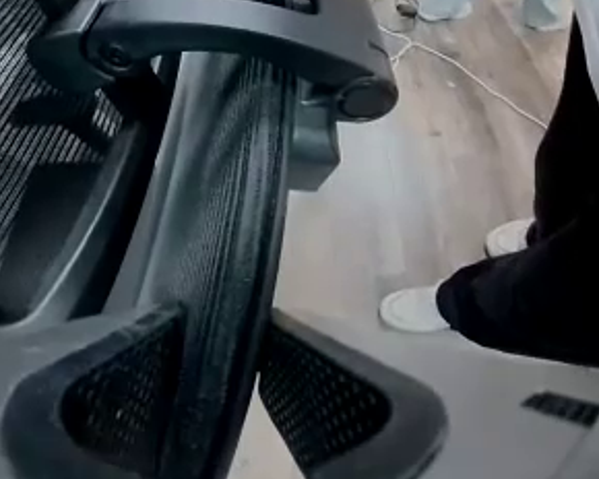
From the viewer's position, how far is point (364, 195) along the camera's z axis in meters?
0.939

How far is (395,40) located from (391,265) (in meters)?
0.865

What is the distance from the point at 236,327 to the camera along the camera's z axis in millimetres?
92

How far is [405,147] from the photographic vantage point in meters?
0.962

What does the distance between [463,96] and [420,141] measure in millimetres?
260

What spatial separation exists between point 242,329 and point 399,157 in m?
0.962

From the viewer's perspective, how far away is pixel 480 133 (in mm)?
951

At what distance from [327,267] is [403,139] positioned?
0.470m

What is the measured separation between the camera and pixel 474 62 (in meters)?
1.016

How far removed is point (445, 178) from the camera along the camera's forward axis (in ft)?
3.045

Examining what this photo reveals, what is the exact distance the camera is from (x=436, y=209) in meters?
0.909

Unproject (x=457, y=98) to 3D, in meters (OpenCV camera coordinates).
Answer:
(0.565, -0.452, 0.987)

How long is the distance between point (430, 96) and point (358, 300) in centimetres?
71.5

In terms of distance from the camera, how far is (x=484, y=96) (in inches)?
38.64

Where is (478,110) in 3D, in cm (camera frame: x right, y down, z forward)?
(62.3, -39.8, 97.0)

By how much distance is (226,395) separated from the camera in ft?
0.286

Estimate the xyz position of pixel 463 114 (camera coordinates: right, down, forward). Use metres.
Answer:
(0.565, -0.384, 0.970)
